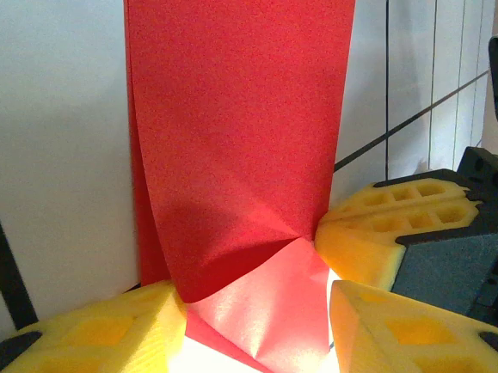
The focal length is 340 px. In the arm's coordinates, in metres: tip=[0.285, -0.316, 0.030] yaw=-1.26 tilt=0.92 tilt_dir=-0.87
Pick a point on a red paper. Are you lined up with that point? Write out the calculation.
Red paper: at (238, 47)
Spot straight below the gripper: (207, 275)
Error right in the picture ~ 0.015 m
Error up in the picture ~ 0.070 m
Picture right, in the arm's axes = (cos(yaw), sin(yaw)) = (cos(-1.26), sin(-1.26)) = (0.306, -0.952)
Picture up, in the arm's axes = (-sin(yaw), cos(yaw)) = (0.952, 0.306)
Move = error right * picture right + error up * picture up = 0.015 * (0.306, -0.952) + 0.070 * (0.952, 0.306) = (0.071, 0.007) m
Target = tip + move = (0.285, -0.316) + (0.071, 0.007) = (0.356, -0.309) m
Length of the move = sqrt(0.071**2 + 0.007**2) = 0.071 m
Lined up (within 0.02 m)? 0.071 >= 0.02, so no
